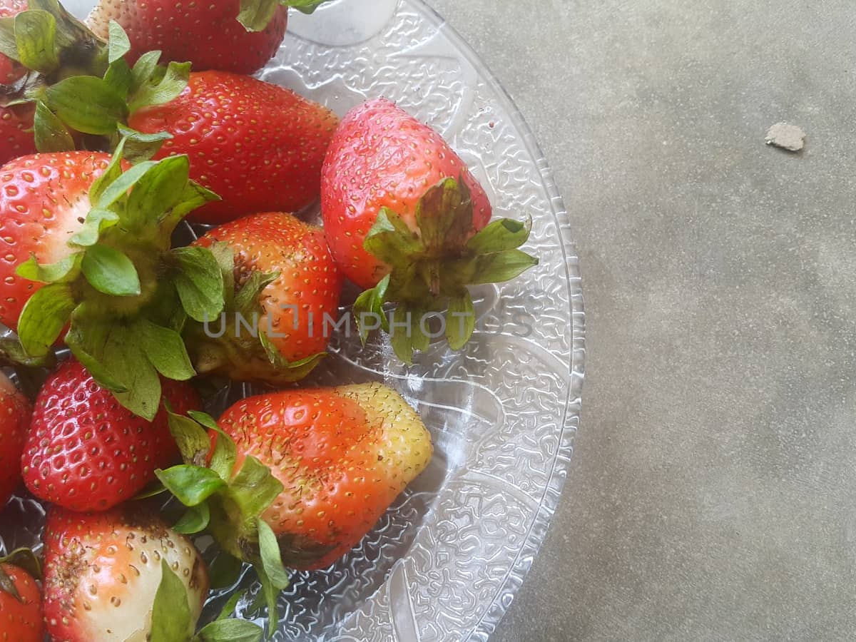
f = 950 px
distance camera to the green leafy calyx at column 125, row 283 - 6 in
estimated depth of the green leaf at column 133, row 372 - 6 in
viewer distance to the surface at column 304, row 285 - 7 in
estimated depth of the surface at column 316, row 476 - 6 in
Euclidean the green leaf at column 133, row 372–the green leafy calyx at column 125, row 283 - 1 in
